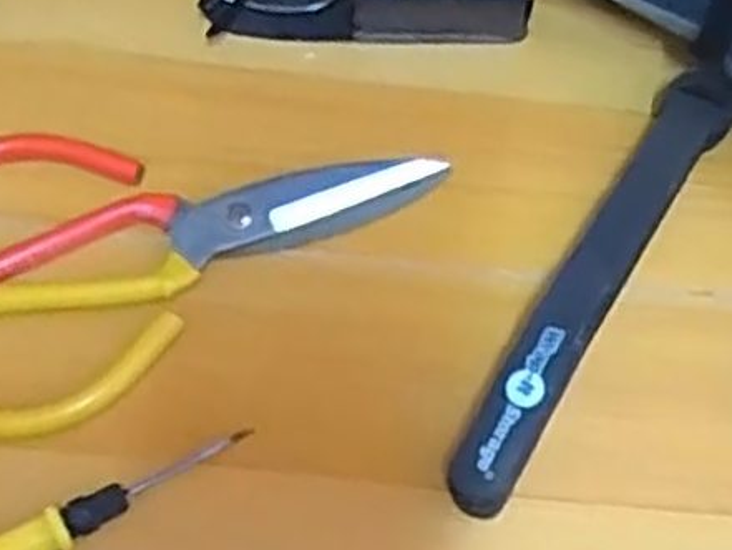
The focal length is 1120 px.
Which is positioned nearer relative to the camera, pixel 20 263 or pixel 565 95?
pixel 20 263

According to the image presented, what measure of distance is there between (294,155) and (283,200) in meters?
0.052

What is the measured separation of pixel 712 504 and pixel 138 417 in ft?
0.667

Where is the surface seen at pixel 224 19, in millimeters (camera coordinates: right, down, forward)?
(-59, -107, 469)

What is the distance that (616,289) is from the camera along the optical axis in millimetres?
419

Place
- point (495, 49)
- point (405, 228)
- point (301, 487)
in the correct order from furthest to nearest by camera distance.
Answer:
point (495, 49) → point (405, 228) → point (301, 487)

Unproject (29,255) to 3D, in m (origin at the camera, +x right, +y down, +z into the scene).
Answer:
(-0.122, -0.008, 0.420)

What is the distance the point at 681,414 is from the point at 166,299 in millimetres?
192

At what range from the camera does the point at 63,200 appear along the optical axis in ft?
1.554

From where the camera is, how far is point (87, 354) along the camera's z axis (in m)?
0.406

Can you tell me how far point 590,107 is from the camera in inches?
18.43

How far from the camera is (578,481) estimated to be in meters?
0.395

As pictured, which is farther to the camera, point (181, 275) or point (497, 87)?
point (497, 87)

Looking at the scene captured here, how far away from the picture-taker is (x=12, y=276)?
0.416 meters

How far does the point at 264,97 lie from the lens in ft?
1.556

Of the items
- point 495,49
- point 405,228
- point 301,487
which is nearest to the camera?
point 301,487

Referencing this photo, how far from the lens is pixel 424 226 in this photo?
16.97 inches

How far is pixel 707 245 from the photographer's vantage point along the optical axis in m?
0.436

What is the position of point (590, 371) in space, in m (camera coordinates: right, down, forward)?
(0.083, 0.036, 0.411)

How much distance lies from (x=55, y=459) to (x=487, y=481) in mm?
145
